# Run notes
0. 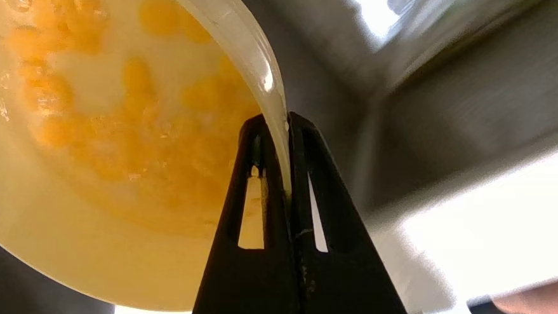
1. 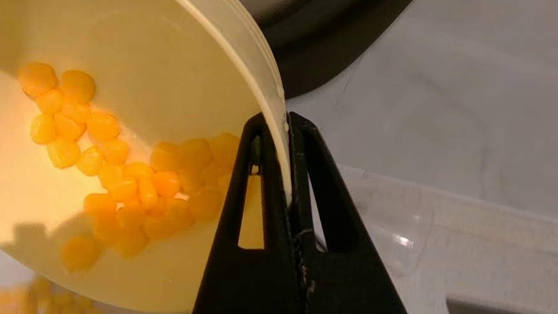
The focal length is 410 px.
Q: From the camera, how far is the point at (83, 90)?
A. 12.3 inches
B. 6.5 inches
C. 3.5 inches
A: B. 6.5 inches
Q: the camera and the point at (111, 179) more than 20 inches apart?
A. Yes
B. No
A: B. No
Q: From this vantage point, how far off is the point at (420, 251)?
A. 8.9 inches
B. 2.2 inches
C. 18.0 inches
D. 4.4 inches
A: C. 18.0 inches
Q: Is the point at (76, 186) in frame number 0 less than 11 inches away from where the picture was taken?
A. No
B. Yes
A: B. Yes
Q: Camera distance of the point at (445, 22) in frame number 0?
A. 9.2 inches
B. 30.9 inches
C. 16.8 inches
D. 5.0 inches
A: C. 16.8 inches
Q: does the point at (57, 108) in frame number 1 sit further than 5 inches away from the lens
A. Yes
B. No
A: A. Yes
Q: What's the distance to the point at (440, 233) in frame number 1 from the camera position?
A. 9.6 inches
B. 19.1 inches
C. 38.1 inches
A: B. 19.1 inches
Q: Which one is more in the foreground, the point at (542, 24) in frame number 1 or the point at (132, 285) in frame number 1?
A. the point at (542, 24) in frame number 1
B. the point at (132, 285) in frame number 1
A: B. the point at (132, 285) in frame number 1
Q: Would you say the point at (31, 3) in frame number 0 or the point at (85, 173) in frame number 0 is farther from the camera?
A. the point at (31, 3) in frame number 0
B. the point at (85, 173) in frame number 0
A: B. the point at (85, 173) in frame number 0
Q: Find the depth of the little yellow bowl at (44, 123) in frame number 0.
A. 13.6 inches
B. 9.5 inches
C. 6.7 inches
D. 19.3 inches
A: C. 6.7 inches
